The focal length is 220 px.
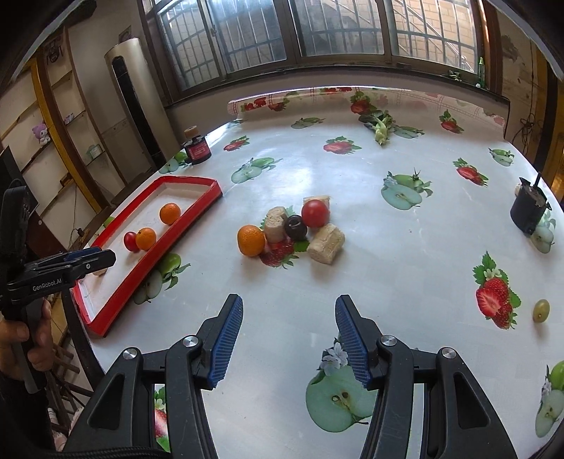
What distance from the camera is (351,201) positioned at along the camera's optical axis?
0.278 meters

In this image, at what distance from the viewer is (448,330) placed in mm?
145

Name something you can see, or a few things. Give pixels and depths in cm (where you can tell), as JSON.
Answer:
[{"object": "black holder", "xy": [527, 208]}, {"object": "green grape", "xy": [541, 310]}, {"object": "red-rimmed white tray", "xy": [197, 212], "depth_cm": 30.4}, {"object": "red tomato", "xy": [316, 213], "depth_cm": 22.0}, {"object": "dark plum", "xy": [295, 228], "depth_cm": 23.5}, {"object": "leafy vegetable", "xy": [381, 124], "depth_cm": 38.3}]

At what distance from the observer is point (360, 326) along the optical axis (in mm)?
87

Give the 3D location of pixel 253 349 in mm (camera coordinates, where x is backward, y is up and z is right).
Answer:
(-176, -94, -30)

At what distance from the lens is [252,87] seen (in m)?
1.276

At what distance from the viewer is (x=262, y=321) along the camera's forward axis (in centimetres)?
19.3

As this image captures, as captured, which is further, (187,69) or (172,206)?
(187,69)

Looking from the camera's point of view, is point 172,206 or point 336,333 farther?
point 172,206

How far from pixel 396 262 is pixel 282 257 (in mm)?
124

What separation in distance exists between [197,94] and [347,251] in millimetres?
1988

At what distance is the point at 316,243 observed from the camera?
21.2 cm

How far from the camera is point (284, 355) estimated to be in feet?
0.550

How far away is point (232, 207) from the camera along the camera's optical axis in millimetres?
319

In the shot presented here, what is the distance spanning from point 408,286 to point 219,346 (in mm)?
180

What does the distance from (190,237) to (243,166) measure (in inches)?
7.54

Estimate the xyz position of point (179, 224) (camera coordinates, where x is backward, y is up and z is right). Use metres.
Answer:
(-0.278, 0.027, -0.152)

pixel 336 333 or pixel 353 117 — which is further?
pixel 353 117
